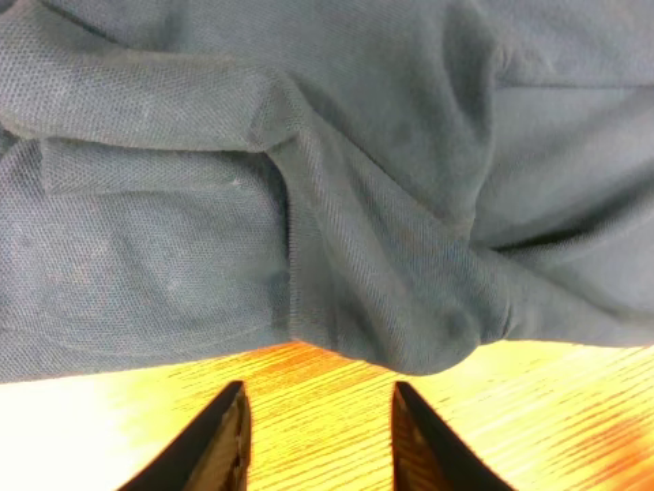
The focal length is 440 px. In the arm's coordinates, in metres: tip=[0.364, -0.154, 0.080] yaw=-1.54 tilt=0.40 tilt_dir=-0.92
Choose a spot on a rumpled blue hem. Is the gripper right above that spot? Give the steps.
Rumpled blue hem: pixel (294, 233)
Where the gripper would land: (248, 281)
Error right in the picture ≈ 0.017 m
Error up in the picture ≈ 0.020 m
Picture right, in the arm's axes = (cos(yaw), sin(yaw)) = (cos(-1.54), sin(-1.54)) = (0.031, -1.000)
Picture up, in the arm's axes = (-sin(yaw), cos(yaw)) = (1.000, 0.031)
Move = error right × picture right + error up × picture up = 0.017 × (0.031, -1.000) + 0.020 × (1.000, 0.031) = (0.021, -0.016) m
New position = tip + move = (0.364, -0.154) + (0.021, -0.016) = (0.385, -0.170) m
Length of the move = √(0.021² + (-0.016)²) = 0.026 m
Lined up (within 0.02 m)? 0.026 ≥ 0.02, so no
